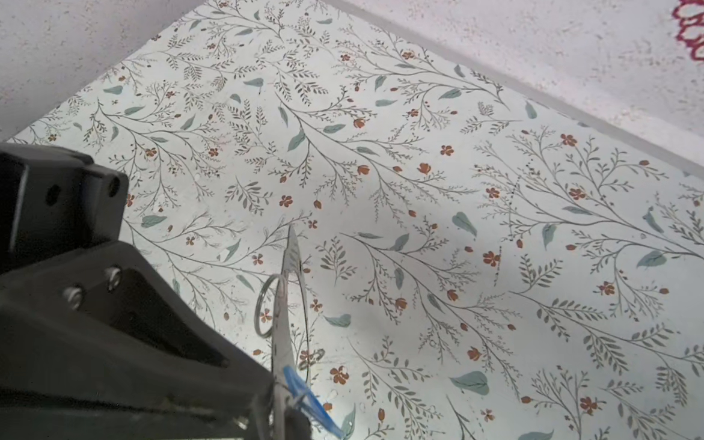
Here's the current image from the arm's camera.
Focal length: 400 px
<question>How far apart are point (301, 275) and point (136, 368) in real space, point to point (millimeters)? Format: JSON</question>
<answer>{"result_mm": 341}</answer>
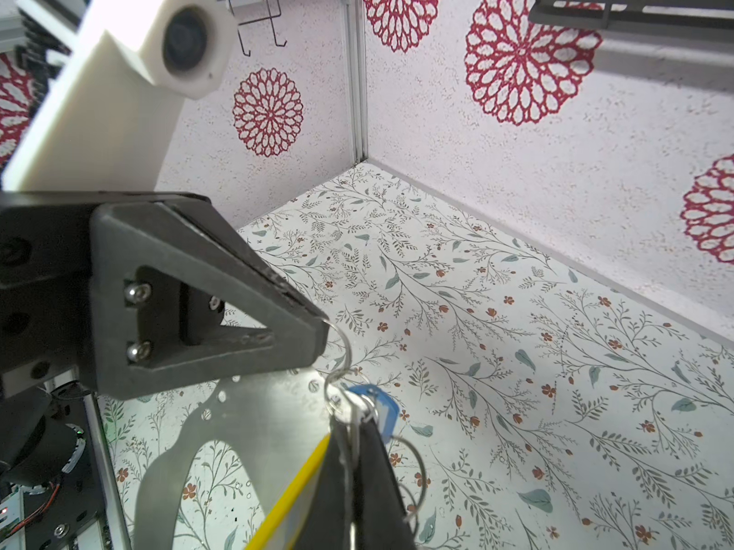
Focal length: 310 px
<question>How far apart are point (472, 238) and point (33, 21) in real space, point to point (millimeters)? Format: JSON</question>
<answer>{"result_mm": 612}</answer>
